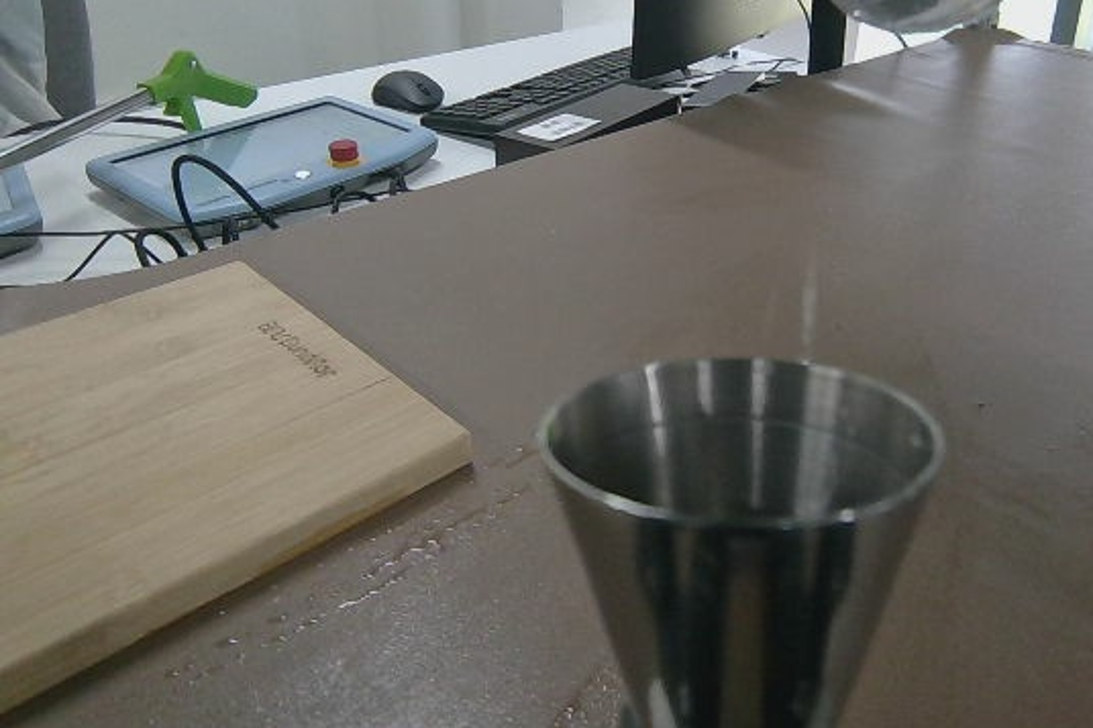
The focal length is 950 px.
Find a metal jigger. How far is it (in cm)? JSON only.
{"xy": [741, 494], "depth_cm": 13.4}
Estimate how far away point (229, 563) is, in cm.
35.6
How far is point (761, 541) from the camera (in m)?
0.092
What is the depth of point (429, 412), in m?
0.438
